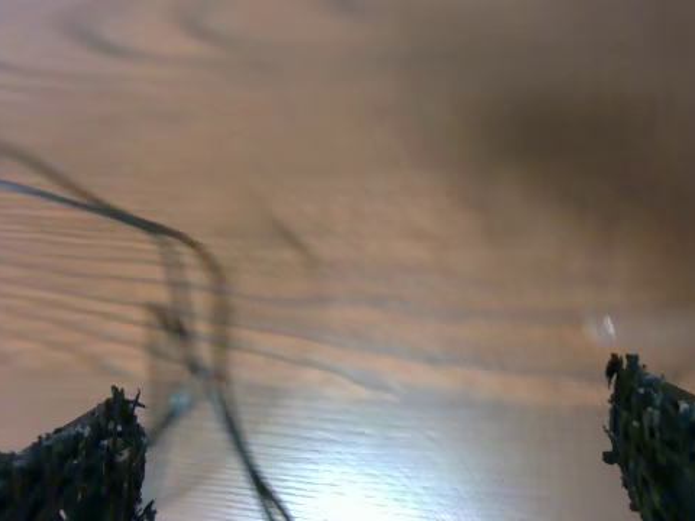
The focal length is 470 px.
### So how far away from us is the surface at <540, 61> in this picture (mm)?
264 mm

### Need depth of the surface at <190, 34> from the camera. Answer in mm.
326 mm

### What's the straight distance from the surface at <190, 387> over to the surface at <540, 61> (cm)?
28.6 cm

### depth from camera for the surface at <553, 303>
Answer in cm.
24.8 cm

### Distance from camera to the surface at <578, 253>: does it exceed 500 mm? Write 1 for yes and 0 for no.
0

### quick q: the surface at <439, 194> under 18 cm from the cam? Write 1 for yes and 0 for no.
0

